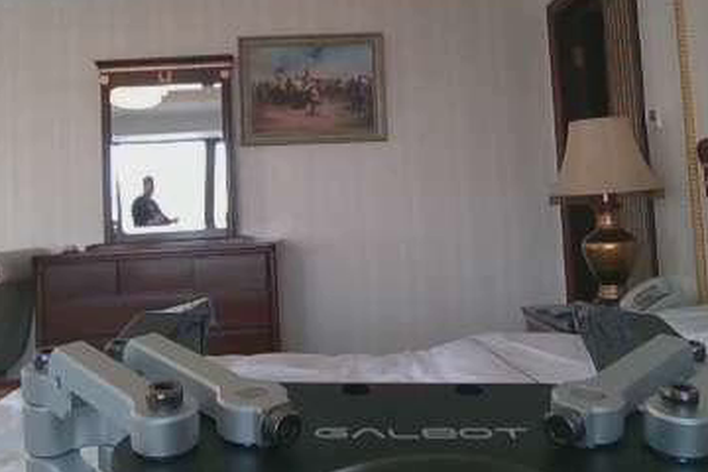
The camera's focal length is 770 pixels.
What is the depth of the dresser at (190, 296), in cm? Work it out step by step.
True span ~ 113.0 cm
Edges: (37, 301), (277, 294)
Span in pixels = sqrt((277 - 37)**2 + (301 - 294)**2) = 240 px
Depth = focal length * true span / span in pixels = 770 * 113.0 / 240 = 362.5 cm
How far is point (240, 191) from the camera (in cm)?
417.8
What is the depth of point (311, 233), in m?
4.178
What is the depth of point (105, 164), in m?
4.102
